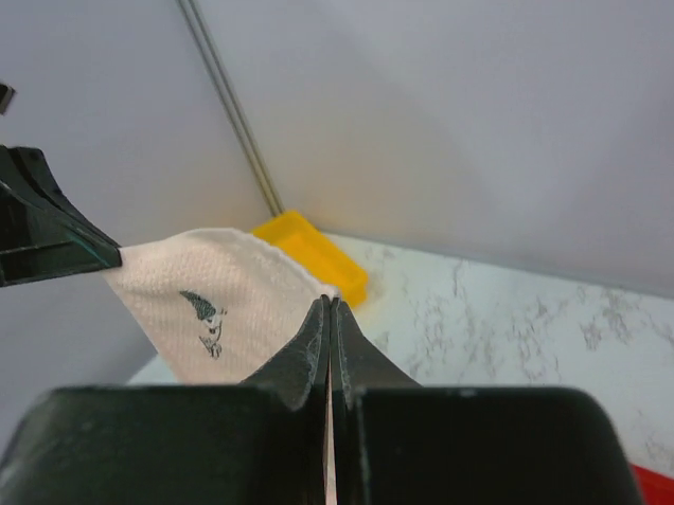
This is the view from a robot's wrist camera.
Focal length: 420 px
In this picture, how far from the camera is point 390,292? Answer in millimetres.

The camera is 816 mm from point 390,292.

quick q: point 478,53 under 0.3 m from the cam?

No.

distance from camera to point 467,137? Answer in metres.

About 0.675 m.

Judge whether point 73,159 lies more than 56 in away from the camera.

No.

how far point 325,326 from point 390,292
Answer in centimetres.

The distance is about 71.1 cm.

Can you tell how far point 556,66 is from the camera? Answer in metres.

0.538 m.

